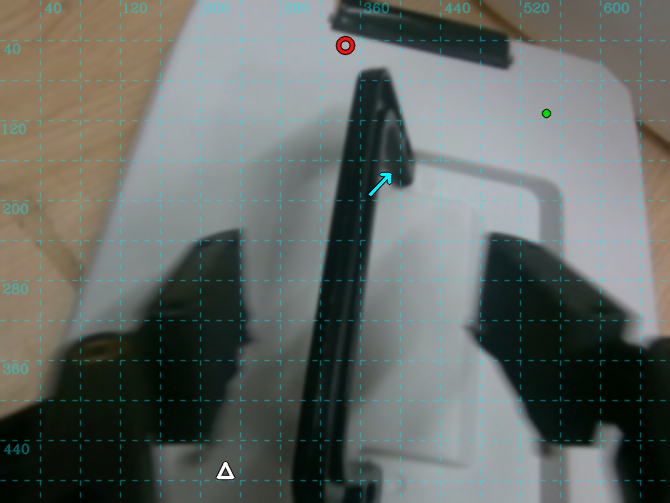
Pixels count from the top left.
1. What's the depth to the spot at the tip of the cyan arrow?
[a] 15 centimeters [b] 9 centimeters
a
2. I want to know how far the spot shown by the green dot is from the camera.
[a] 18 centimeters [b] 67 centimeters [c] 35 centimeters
a
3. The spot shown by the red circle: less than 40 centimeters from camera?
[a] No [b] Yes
b
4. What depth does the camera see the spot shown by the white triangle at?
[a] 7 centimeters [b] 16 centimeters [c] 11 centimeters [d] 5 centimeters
c
